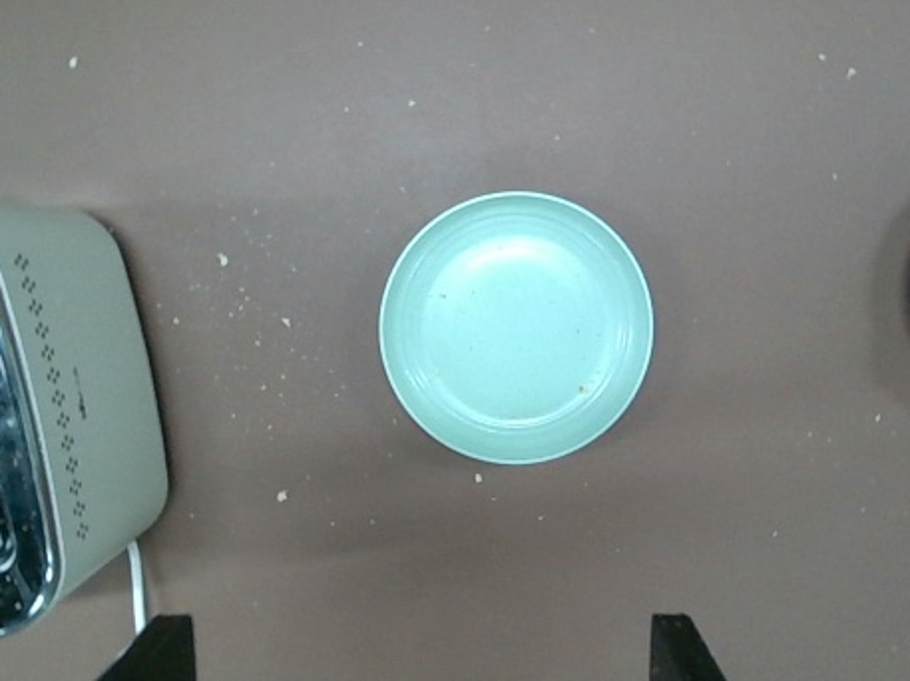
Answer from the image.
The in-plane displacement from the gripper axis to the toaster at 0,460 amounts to 240 mm left and 23 mm down.
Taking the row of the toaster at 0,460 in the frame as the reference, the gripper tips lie below it.
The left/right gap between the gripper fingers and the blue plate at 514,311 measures 39 mm right.
